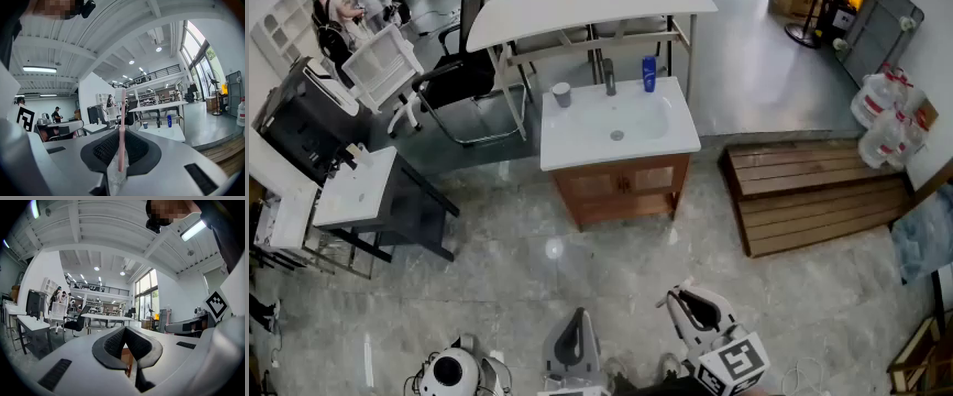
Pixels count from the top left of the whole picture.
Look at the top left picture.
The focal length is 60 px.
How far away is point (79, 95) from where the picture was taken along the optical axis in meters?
2.436

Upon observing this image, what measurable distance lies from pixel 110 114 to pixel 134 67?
6076mm

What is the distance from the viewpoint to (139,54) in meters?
5.510

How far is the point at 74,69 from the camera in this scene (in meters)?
1.989

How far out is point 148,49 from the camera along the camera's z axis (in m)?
4.742

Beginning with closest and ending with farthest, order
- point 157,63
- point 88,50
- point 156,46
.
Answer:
point 88,50 < point 156,46 < point 157,63

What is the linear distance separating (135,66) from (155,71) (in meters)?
2.207

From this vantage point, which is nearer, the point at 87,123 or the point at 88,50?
the point at 88,50

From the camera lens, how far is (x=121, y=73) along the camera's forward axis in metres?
7.305

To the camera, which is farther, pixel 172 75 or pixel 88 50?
pixel 172 75

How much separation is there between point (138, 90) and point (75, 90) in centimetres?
608.1

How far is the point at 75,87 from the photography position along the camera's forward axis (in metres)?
3.149

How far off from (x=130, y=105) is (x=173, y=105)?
883 millimetres

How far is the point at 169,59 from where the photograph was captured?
4541 millimetres

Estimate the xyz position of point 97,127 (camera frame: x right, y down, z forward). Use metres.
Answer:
(-0.597, 0.709, 1.354)

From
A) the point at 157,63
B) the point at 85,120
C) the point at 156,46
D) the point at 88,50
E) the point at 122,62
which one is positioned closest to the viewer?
the point at 88,50

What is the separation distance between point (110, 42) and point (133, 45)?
15.270ft

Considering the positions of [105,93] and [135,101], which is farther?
[105,93]

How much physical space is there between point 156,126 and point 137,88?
6.007 meters

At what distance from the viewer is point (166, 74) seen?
486.1cm

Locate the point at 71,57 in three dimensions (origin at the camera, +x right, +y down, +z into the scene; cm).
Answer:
(-161.6, -126.8, 141.7)

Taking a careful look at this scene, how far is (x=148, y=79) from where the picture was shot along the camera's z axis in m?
6.060

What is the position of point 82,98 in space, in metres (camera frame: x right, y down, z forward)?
(-1.769, 0.041, 2.477)
